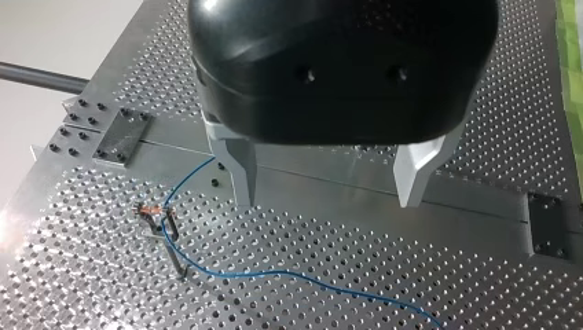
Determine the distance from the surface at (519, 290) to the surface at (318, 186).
11.6 in
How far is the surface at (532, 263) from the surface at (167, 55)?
25.7 in
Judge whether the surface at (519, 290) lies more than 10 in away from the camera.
Yes
